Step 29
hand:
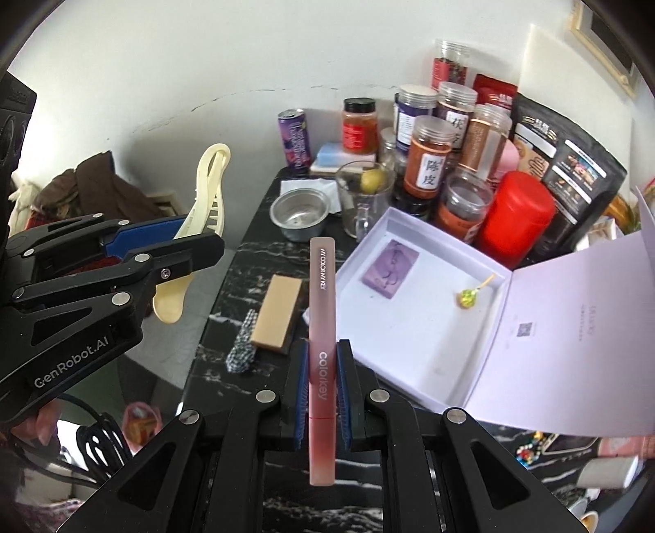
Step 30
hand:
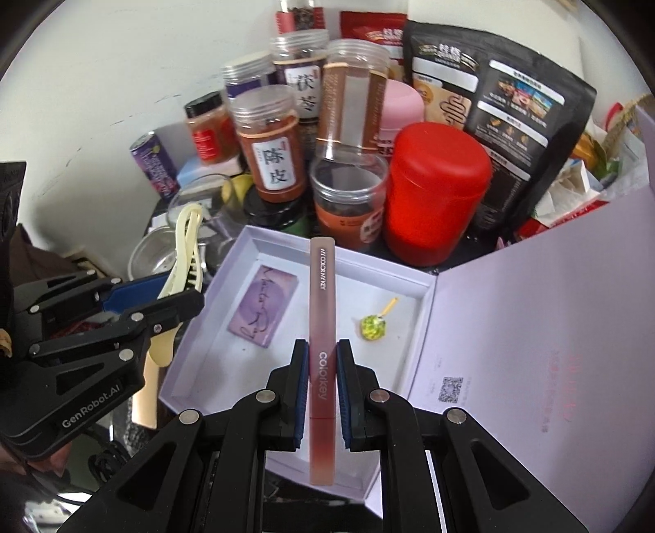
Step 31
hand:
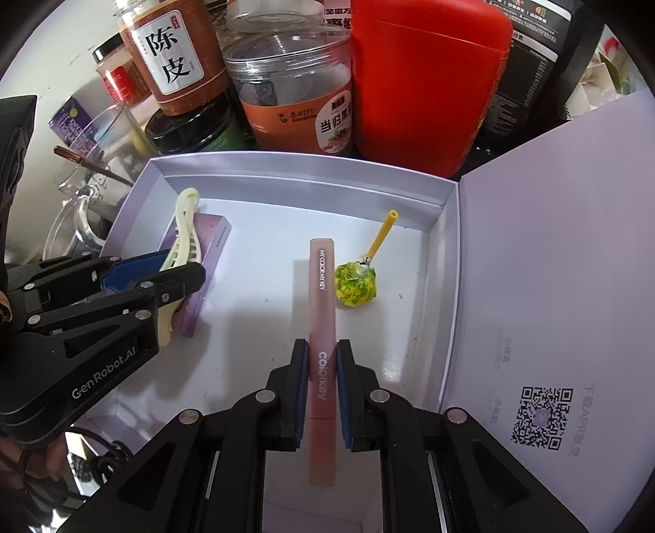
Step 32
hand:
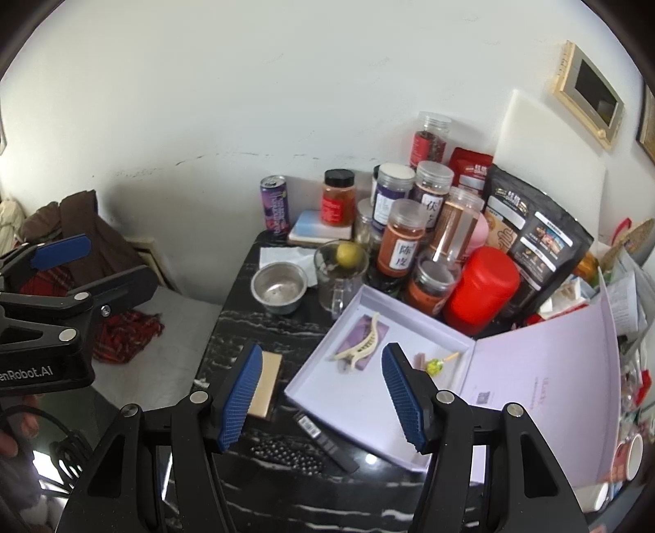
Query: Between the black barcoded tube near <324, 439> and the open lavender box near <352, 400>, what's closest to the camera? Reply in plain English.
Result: The black barcoded tube.
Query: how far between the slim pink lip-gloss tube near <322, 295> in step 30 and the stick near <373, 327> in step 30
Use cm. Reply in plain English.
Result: Estimated: 13.9 cm.
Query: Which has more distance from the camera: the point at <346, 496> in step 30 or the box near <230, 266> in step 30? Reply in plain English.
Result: The box near <230, 266> in step 30, it's more distant.
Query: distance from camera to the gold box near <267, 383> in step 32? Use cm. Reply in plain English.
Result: 33.3 cm, roughly.
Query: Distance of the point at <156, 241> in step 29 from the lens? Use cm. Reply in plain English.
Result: Estimated at 11.8 cm.
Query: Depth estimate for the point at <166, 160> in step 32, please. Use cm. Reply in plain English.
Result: The point at <166, 160> in step 32 sits about 49.4 cm away.
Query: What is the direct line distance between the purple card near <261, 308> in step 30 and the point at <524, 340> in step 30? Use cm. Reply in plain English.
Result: It's about 24.9 cm.
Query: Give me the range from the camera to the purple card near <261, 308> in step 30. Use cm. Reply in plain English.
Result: Around 27.4 cm.
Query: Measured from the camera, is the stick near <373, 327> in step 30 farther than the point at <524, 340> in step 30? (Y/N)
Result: Y.
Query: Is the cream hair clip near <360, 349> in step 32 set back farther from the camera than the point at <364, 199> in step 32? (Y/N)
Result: N.
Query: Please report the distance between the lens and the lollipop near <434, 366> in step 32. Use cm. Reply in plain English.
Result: It's about 35.9 cm away.
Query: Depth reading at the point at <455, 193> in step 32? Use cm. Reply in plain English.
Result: Somewhere near 32.3 cm.
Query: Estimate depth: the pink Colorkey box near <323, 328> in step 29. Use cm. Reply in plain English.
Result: 11.6 cm.
